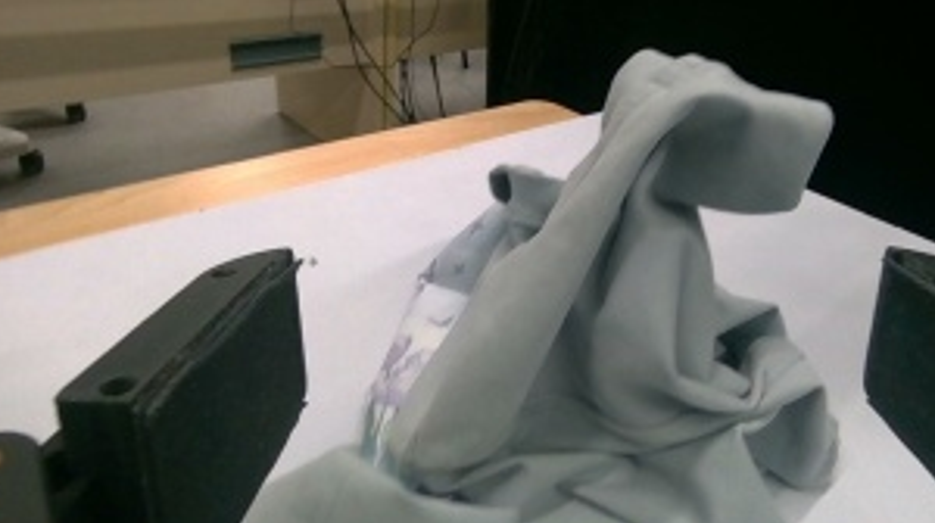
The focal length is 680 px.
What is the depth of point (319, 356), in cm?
30.7
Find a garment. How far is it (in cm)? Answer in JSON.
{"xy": [596, 396], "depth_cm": 23.3}
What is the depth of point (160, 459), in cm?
6.1
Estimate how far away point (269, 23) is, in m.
1.462
